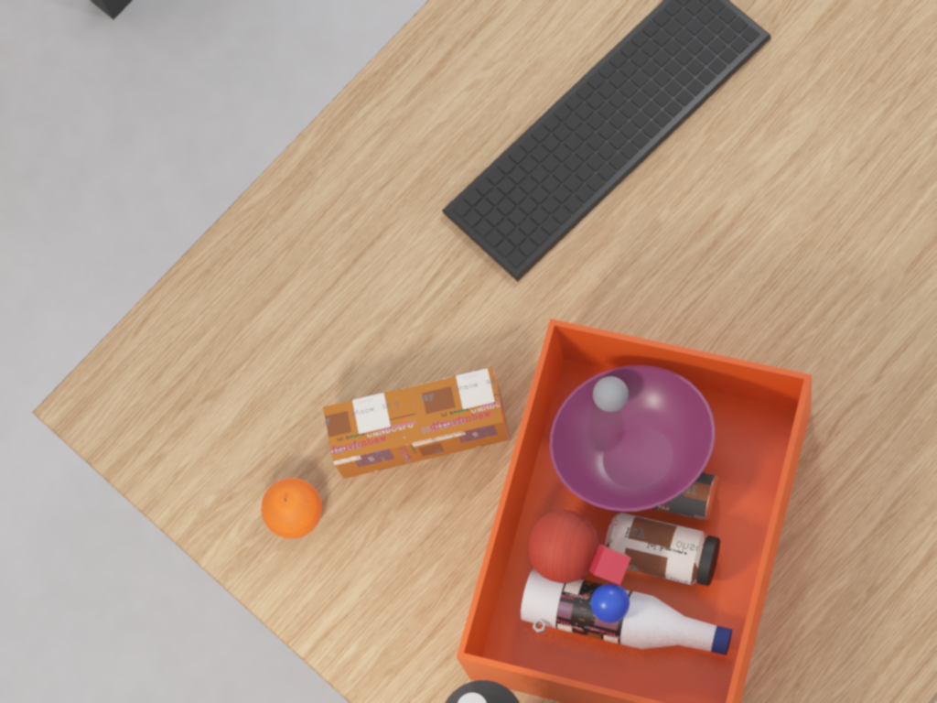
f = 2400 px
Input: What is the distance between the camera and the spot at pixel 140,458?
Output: Approximately 285 centimetres.
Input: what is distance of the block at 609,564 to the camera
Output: About 262 centimetres from the camera.
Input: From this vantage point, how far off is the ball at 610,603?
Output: It's roughly 261 centimetres from the lens.
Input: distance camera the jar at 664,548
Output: I'd estimate 267 centimetres.
